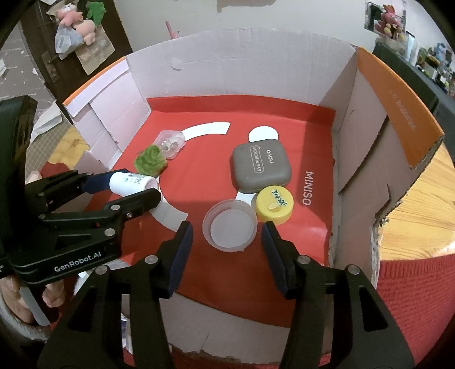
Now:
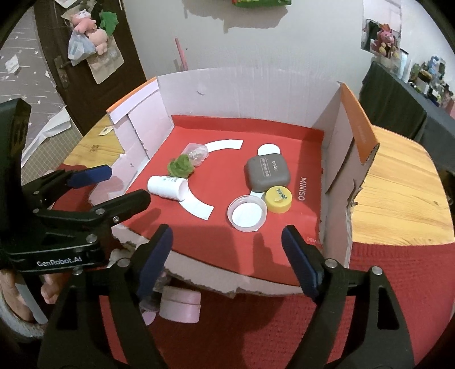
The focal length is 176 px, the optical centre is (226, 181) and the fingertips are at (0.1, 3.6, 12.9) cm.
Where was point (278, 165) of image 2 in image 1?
[275, 156]
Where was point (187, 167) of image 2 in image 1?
[156, 162]
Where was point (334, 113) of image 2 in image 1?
[348, 85]
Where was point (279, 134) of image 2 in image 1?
[277, 114]
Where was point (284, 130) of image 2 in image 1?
[282, 108]
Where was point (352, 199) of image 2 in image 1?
[383, 216]
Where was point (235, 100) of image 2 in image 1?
[218, 73]
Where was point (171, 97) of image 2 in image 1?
[143, 77]
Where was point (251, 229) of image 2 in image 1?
[236, 248]
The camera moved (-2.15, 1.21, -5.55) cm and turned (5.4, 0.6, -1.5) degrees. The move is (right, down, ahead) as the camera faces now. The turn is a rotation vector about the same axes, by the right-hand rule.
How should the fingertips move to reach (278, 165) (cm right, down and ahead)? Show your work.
In image 1: (275, 156)
Lens distortion: small
Corrected for the turn = (275, 156) rotated by (-5.4, -0.6, 1.5) degrees = (273, 174)
Shift in y = 174 - 165 = 9 px, too small to triangulate
Depth ≈ 20.2 cm
Right of the camera ≈ 6.2 cm
Down from the camera ≈ -1.8 cm
Offset = (right, down, depth) - fingertips = (6.2, -1.8, 20.2) - (0.1, 3.6, 12.9) = (6.1, -5.4, 7.3) cm
Between the fingers? no
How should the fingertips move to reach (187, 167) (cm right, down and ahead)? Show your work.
In image 1: (156, 162)
Lens distortion: too large to triangulate
Depth ≈ 22.1 cm
Right of the camera = (x - centre x) * depth / focal length = (187 - 226) * 22.1 / 176 = -4.9 cm
Down from the camera = (y - centre y) * depth / focal length = (167 - 181) * 22.1 / 176 = -1.8 cm
Offset = (right, down, depth) - fingertips = (-4.9, -1.8, 22.1) - (0.1, 3.6, 12.9) = (-5.0, -5.4, 9.2) cm
Between the fingers? no
